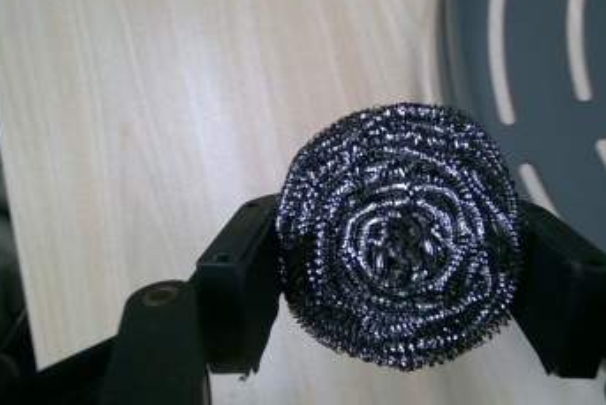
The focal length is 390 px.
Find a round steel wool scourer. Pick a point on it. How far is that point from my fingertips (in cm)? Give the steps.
Where the fingertips would meet: pixel (381, 215), depth ≈ 11.2 cm
Round steel wool scourer: pixel (400, 221), depth ≈ 6.5 cm
Forward = object depth - fingertip depth = 6.5 - 11.2 = -4.7 cm
Right of the fingertips ≈ -0.1 cm
Down from the fingertips ≈ -0.2 cm
Total distance = √(forward² + right² + down²) = √((-4.7)² + (-0.1)² + (-0.2)²) = 4.7 cm
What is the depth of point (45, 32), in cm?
21.0
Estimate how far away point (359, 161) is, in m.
0.068
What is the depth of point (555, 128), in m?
0.193
